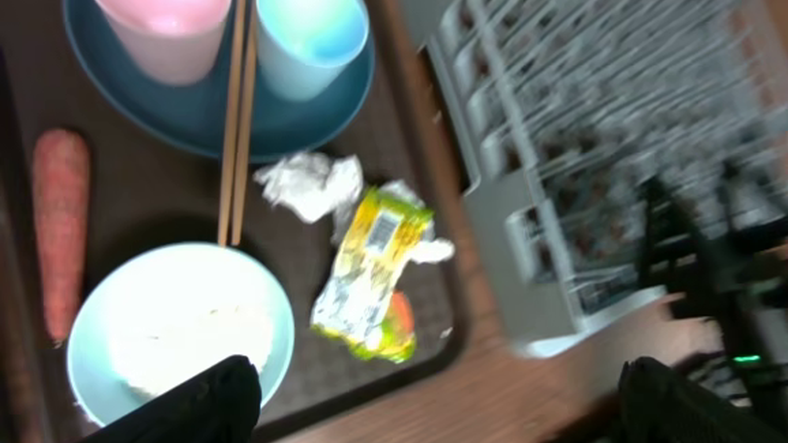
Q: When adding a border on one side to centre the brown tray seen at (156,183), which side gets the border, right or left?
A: Left.
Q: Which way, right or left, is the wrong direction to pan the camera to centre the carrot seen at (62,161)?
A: Right.
